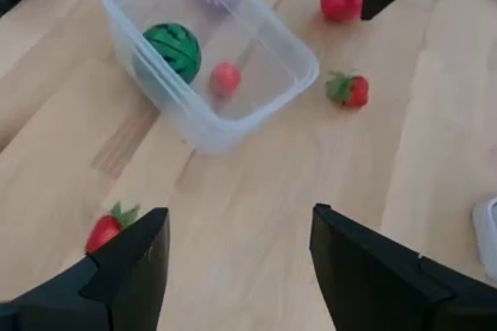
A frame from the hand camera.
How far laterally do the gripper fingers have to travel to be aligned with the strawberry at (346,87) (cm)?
I'd say 14.1 cm to the right.
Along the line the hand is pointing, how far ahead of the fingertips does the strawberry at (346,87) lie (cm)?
The strawberry at (346,87): 30.5 cm.
